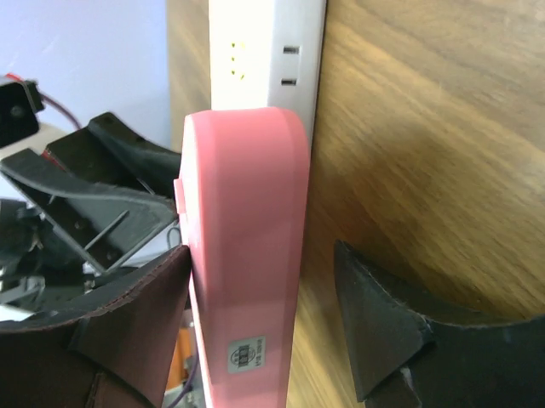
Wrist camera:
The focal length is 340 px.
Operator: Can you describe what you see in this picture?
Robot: A pinkish-red block with a small label sits in front of a white object that looks like a power strip on a wooden surface, with black gripper fingers at the bottom and blurry black equipment on the left.
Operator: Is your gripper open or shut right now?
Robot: My gripper is open, with a gap between its fingers.
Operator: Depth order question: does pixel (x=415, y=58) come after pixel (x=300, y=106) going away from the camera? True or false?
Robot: false
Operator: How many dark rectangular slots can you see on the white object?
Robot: There are two dark rectangular slots on it.
